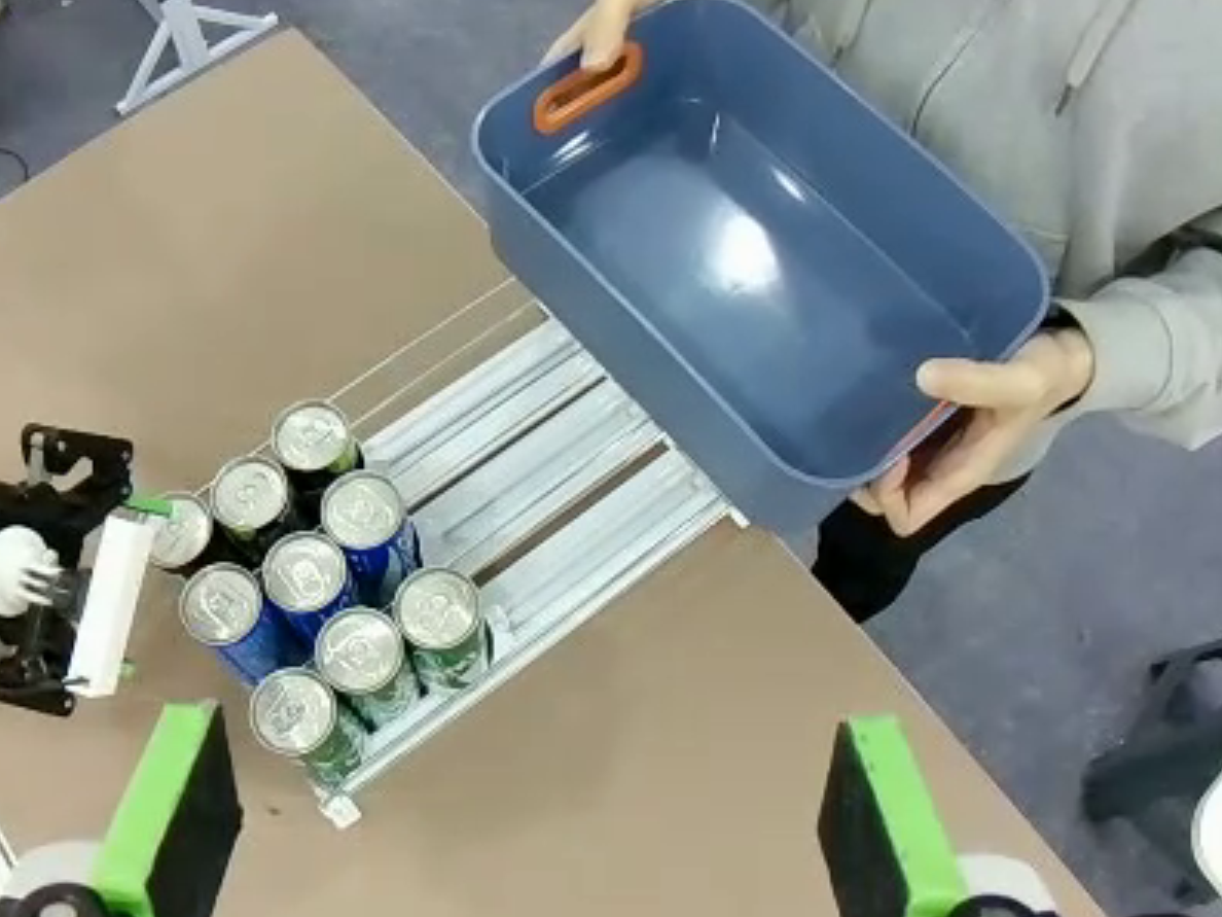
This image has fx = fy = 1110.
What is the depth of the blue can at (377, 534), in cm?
66.6
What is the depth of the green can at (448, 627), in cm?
65.2
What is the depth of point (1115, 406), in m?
0.56
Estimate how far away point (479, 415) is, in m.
0.85
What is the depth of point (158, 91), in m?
2.16
